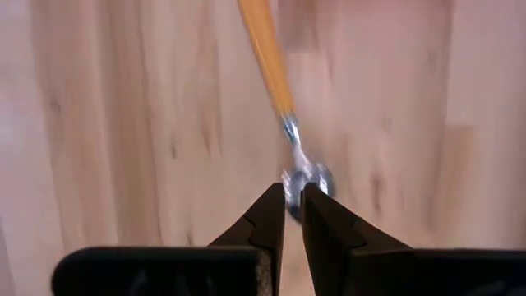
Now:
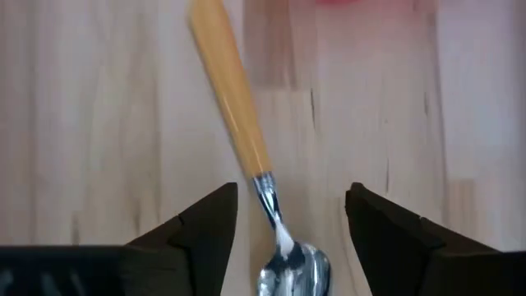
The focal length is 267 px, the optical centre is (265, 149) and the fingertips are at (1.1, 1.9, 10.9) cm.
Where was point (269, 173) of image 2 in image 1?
[292, 112]
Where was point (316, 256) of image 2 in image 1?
[324, 174]
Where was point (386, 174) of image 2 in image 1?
[388, 118]
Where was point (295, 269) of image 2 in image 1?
[306, 177]
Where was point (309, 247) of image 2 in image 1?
[319, 165]
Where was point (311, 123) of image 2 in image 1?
[328, 76]
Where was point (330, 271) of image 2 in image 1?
[334, 187]
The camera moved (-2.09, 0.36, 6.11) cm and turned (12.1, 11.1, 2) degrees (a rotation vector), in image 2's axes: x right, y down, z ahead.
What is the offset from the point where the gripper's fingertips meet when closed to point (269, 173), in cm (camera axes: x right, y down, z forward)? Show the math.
Same point in image 1: (292, 112)
Lens distortion: small
Without the rotation = (292, 112) rotated by (-12.1, -11.1, -2) degrees = (240, 169)
Shift in x = 240 - 269 = -29 px
Pixels from centre = 240 - 265 = -25 px
Depth = (focal length · move right - pixels from centre · move ahead) / shift = (267 · (-2.09) - (-25) · 6.11) / (-29) = (-558.03 - (-152.75)) / (-29) = -405.28 / (-29) = 14.0 cm
Right of the camera = (x - centre x) · depth / focal length = (269 - 265) · 14.0 / 267 = 0.2 cm
Down from the camera = (y - centre y) · depth / focal length = (173 - 149) · 14.0 / 267 = 1.3 cm
From the fingertips = (right, down, depth) - fingertips = (0.2, 1.3, 14.0) - (1.1, 1.9, 10.9) = (-0.9, -0.6, 3.1) cm
If I closed now, would that point be between the fingertips? no
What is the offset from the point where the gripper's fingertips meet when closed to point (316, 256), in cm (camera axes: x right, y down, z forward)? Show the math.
Same point in image 1: (324, 174)
Lens distortion: small
Without the rotation = (324, 174) rotated by (-12.1, -11.1, -2) degrees = (274, 230)
Shift in x = 274 - 316 = -42 px
Pixels from centre = 274 - 265 = 9 px
Depth = (focal length · move right - pixels from centre · move ahead) / shift = (267 · (-2.09) - 9 · 6.11) / (-42) = (-558.03 - 54.99) / (-42) = -613.02 / (-42) = 14.6 cm
Right of the camera = (x - centre x) · depth / focal length = (316 - 265) · 14.6 / 267 = 2.8 cm
Down from the camera = (y - centre y) · depth / focal length = (256 - 149) · 14.6 / 267 = 5.9 cm
From the fingertips = (right, down, depth) - fingertips = (2.8, 5.9, 14.6) - (1.1, 1.9, 10.9) = (1.7, 4.0, 3.7) cm
If I closed now, would that point be between the fingertips? no
